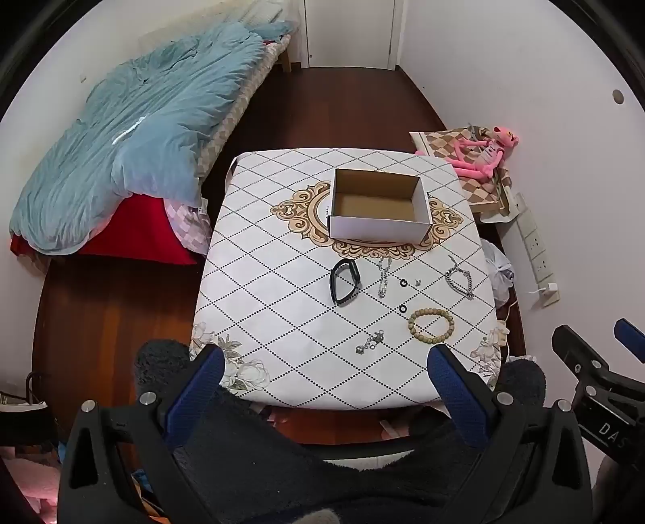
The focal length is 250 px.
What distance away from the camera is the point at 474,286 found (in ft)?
1.375

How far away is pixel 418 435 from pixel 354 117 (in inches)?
65.48

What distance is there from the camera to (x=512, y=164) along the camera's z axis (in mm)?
711

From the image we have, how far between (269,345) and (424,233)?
1.092ft

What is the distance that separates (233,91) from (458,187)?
81.9 centimetres

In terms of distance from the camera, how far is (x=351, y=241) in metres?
0.464

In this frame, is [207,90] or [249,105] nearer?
[207,90]

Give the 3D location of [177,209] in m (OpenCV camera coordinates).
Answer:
(-0.383, -0.168, 0.548)

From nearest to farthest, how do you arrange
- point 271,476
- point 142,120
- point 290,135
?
point 271,476 → point 142,120 → point 290,135

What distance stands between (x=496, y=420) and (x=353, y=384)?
1.075ft

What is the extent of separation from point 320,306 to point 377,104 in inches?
67.27

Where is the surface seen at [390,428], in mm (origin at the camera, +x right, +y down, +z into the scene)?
(194, 450, 602)

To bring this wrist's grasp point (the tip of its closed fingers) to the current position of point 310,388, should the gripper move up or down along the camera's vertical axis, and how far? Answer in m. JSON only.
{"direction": "down", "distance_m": 0.144}

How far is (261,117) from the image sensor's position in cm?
140.5

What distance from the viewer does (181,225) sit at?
22.81 inches

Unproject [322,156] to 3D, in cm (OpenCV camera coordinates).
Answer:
(-0.4, -28.9, 56.6)

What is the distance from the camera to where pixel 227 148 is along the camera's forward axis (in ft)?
4.167

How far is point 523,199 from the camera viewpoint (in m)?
0.683

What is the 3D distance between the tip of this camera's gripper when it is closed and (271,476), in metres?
0.278

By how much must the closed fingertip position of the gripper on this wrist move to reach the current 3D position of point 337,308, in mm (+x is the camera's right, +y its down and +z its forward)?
(22, 24, 280)

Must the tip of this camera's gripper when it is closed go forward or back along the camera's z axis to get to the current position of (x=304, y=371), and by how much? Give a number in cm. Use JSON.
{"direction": "forward", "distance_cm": 23.9}

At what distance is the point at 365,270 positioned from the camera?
1.440 feet

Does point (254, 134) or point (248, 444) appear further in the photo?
point (254, 134)

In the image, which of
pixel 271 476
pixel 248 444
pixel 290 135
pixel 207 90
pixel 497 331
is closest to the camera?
pixel 271 476

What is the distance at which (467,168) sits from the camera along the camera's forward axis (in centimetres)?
84.3

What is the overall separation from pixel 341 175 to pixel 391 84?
1973 millimetres

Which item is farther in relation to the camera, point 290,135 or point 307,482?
point 290,135
